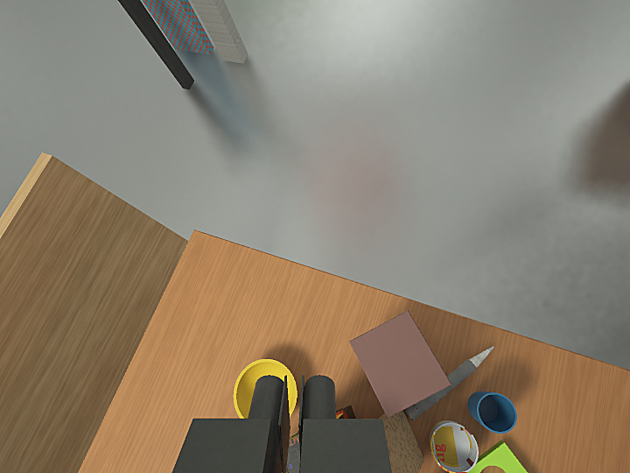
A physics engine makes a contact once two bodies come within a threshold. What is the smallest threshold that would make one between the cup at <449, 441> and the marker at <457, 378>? ~0.017 m
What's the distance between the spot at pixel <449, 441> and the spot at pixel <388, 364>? ~0.188 m
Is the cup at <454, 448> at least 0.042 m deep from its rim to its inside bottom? no
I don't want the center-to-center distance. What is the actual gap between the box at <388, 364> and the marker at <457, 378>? ~0.009 m
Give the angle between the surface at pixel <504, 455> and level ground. ~0 deg
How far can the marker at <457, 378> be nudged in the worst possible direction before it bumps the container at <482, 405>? ~0.018 m
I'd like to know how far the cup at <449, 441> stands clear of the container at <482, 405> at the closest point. ~0.014 m
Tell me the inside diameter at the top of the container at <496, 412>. ~0.035 m
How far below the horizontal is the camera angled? ~68 deg
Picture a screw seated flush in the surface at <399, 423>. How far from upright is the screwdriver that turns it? ~74 deg
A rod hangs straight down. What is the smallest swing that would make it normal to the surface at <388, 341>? ~0 deg
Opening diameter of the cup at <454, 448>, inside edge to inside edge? ~0.046 m
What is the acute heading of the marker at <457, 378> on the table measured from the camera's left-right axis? ~36 deg
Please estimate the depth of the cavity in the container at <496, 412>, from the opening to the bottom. ~0.055 m
